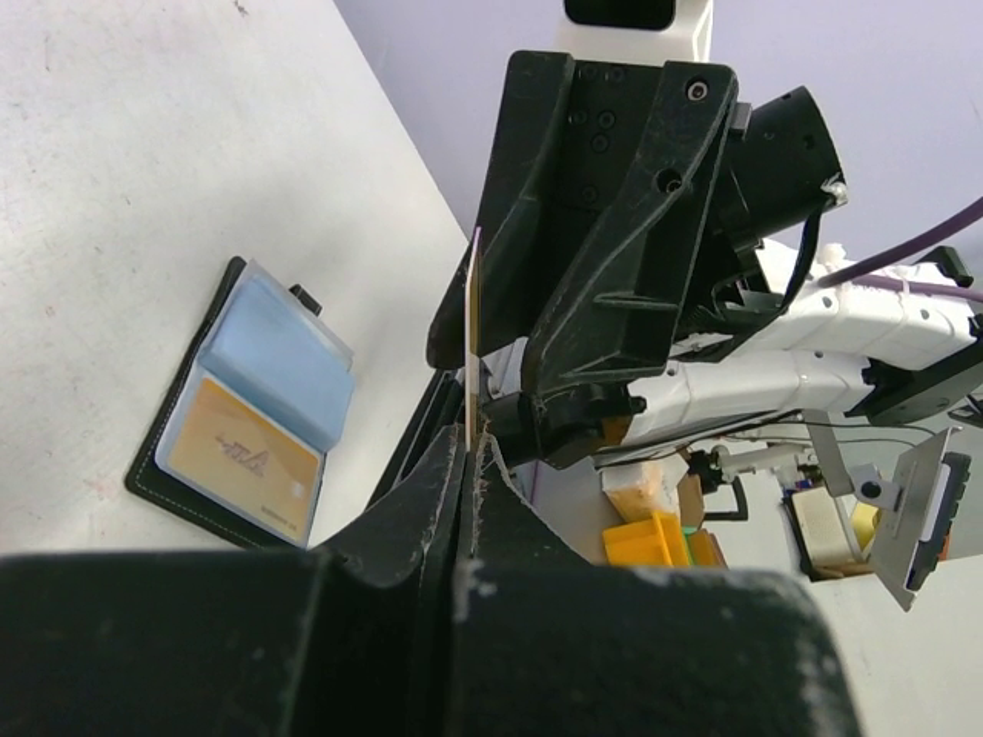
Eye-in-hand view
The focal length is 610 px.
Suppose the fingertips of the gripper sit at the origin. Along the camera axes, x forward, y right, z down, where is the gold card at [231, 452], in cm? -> [15.0, -12.3, 2.1]
